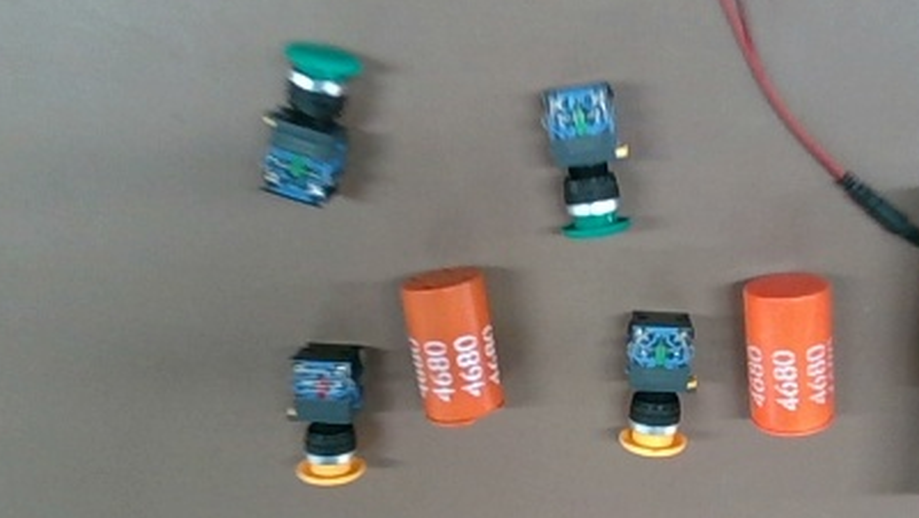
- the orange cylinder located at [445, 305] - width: 0.046 meters
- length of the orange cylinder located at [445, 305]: 0.084 meters
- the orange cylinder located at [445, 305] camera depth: 0.472 meters
